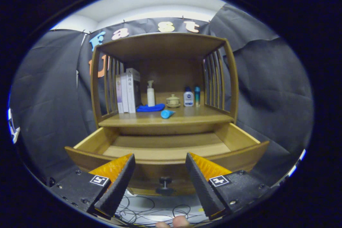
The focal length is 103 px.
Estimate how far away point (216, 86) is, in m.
0.461
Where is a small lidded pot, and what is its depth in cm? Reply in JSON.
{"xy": [173, 100], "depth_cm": 58.4}
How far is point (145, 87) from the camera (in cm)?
63.8
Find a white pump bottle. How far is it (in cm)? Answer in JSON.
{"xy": [150, 93], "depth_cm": 59.7}
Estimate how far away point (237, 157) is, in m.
0.144
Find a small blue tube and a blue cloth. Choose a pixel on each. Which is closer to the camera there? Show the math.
Small blue tube: at (166, 113), depth: about 39.2 cm
Blue cloth: at (151, 108), depth: about 54.3 cm
Comparison: 39.2 < 54.3
Closer: small blue tube
